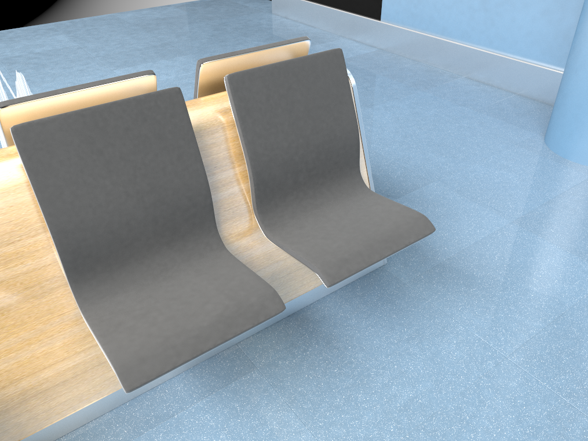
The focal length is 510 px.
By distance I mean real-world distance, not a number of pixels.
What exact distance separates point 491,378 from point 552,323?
0.40m

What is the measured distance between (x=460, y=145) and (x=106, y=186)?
2.36m

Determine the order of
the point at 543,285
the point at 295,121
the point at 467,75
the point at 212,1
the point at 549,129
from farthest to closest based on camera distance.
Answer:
the point at 212,1
the point at 467,75
the point at 549,129
the point at 543,285
the point at 295,121

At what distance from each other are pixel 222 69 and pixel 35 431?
4.36 feet

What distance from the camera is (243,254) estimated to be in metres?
1.86

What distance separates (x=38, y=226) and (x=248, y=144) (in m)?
0.69

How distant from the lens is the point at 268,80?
1.74m

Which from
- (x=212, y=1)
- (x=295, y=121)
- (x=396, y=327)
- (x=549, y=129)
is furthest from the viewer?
(x=212, y=1)

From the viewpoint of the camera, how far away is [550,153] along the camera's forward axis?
3.10 m

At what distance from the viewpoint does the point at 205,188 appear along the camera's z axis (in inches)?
65.5

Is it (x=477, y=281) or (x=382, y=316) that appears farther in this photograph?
(x=477, y=281)

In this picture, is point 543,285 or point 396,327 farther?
point 543,285

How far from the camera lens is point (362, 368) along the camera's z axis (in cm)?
180

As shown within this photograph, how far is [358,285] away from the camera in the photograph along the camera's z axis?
7.05 feet

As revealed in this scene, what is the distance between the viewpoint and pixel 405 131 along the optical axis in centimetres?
338

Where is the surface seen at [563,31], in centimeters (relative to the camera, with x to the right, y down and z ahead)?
(183, -128, 349)

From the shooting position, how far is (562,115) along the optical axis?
300cm

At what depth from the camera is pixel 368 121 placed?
351 centimetres

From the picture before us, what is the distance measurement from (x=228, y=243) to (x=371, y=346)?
64 cm

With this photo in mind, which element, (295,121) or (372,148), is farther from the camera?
(372,148)

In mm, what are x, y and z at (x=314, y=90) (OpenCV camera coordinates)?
(73, -466, 1846)

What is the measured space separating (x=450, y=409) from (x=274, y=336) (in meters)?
0.66

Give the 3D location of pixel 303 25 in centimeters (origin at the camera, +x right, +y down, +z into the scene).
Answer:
(10, -213, 562)
